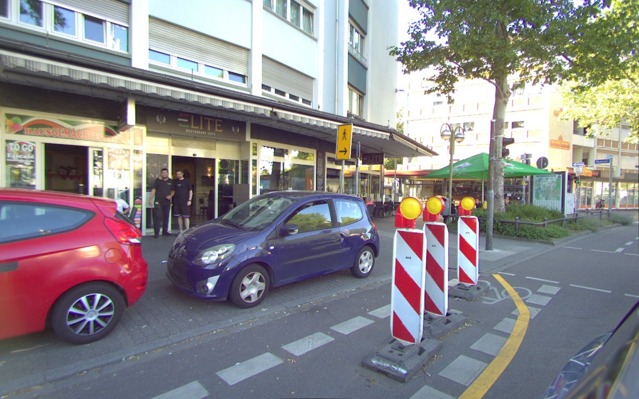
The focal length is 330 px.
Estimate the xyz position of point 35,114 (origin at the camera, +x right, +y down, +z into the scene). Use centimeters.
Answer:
(-619, -173, 730)

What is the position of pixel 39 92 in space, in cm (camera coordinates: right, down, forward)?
(-613, -220, 734)

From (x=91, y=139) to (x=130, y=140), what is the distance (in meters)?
0.85

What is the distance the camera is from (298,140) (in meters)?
12.7

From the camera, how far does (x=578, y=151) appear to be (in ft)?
107

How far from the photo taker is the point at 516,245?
9295 millimetres

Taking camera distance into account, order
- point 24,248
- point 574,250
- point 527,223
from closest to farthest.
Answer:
1. point 24,248
2. point 574,250
3. point 527,223

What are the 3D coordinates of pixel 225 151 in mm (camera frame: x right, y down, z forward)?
(-3023, -1421, 11078)

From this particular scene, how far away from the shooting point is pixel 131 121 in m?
7.29

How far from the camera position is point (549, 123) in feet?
94.0

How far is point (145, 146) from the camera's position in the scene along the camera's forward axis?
945cm

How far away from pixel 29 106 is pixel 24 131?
21.0 inches

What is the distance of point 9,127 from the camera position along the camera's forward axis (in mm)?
7005

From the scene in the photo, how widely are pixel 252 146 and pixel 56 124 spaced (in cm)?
519

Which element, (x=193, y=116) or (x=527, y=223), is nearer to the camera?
(x=193, y=116)

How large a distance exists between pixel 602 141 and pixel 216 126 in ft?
131

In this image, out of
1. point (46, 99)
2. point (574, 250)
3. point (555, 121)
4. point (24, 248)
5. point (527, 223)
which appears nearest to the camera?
point (24, 248)

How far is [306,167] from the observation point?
1384 cm

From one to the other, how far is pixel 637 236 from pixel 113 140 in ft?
53.7

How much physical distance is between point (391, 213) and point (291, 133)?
11902 millimetres

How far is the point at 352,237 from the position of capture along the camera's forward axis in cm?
556

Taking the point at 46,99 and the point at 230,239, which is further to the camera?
the point at 46,99

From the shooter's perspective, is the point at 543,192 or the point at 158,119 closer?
the point at 158,119
